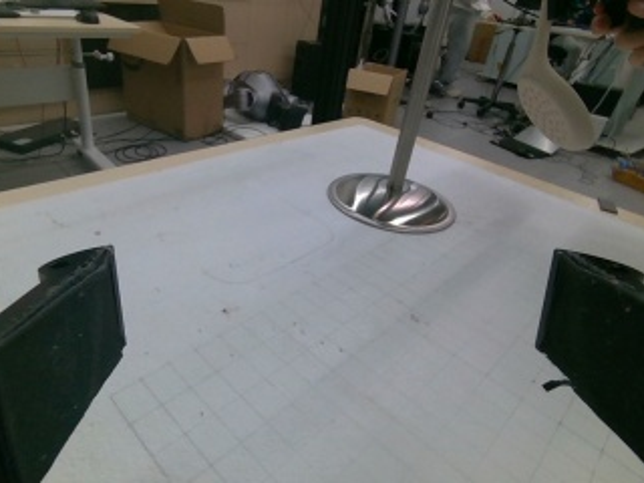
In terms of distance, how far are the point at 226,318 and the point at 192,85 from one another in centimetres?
221.2

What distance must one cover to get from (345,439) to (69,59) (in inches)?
88.80

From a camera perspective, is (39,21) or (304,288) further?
(39,21)

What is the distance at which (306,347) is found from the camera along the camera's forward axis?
306mm

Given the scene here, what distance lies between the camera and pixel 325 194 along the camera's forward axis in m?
0.53

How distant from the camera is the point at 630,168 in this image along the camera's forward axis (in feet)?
9.13

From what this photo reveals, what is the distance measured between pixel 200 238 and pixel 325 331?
0.522 feet

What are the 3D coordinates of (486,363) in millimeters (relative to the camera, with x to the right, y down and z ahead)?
(116, 87, 322)

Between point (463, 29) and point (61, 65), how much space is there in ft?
10.12

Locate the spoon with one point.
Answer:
(556,99)

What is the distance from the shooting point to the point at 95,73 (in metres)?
2.39

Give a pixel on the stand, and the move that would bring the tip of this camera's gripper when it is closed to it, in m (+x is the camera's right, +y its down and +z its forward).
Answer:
[391, 200], offset (0.079, -0.055, 0.401)

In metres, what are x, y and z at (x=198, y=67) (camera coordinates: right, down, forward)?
(-0.650, -0.912, 2.236)

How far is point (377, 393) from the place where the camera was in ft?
0.92

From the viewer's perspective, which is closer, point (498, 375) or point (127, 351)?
point (127, 351)

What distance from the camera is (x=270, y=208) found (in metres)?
0.48

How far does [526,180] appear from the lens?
2.295 ft

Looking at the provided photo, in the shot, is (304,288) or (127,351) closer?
(127,351)

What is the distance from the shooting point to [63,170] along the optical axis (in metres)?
1.87
